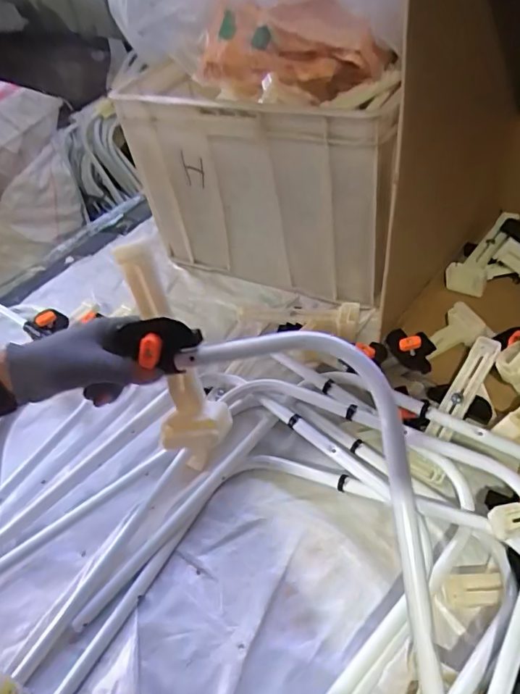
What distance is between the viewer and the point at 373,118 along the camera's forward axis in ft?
2.17

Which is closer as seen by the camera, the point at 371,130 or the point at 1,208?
the point at 371,130

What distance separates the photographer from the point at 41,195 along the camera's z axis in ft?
4.89

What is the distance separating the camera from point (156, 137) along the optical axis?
851 millimetres

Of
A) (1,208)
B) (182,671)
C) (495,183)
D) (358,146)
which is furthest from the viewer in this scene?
(1,208)

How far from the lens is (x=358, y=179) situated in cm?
76.2

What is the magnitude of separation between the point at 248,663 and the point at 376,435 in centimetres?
31.6

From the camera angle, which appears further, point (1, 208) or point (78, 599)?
point (1, 208)

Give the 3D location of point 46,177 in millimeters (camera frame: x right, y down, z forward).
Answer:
(-623, -494, 1496)

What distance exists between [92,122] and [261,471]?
1.25m

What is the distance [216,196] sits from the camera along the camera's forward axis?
879 millimetres

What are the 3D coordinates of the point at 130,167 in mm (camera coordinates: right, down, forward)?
(-377, -523, 1493)

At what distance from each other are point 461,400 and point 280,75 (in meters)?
0.56

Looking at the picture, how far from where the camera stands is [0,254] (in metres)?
1.55

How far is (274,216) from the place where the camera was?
2.803ft

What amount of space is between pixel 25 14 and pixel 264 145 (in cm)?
172.1

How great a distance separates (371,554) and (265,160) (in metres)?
0.57

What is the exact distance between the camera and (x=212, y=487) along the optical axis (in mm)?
655

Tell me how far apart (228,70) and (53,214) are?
90.4cm

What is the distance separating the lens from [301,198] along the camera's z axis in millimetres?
815

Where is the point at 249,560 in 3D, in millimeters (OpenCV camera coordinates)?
(-13, 254, 610)

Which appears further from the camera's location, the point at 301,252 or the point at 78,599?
the point at 301,252

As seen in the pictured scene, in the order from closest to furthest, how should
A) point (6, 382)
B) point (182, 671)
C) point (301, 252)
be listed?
point (6, 382) → point (182, 671) → point (301, 252)
